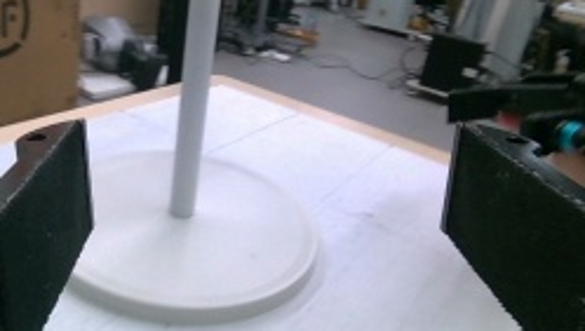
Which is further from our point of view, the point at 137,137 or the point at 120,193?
the point at 137,137

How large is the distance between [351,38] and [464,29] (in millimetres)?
1206

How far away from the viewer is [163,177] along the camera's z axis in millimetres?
421

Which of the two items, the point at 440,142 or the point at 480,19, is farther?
the point at 480,19

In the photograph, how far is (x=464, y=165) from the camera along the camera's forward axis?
0.343ft

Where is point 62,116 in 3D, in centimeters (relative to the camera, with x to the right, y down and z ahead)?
(-26.6, -5.6, 55.8)

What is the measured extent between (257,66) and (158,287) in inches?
115.00

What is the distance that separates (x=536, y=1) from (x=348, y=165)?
3268mm

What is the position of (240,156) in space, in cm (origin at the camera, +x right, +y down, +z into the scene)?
(-5.3, -1.0, 51.7)

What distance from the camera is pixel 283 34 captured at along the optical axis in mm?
4019

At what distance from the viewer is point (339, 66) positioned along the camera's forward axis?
351.4 cm

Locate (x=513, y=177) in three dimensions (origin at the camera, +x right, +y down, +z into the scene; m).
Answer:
(0.036, 0.002, 0.090)

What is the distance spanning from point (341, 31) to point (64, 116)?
441.1 centimetres

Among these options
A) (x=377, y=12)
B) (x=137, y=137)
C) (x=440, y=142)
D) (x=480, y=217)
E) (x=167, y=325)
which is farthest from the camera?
(x=377, y=12)

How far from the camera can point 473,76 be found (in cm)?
317.0

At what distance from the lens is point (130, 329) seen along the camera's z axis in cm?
28.4

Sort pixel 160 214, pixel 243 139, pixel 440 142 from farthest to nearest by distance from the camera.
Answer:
pixel 440 142
pixel 243 139
pixel 160 214

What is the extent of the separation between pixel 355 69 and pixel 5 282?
11.753 ft

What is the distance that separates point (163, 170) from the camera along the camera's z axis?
0.43 meters

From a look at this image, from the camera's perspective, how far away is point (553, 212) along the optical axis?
0.265 ft

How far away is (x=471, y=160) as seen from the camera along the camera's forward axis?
10.2 centimetres

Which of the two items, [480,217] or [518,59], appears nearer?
[480,217]

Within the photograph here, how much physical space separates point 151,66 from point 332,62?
62.00 inches
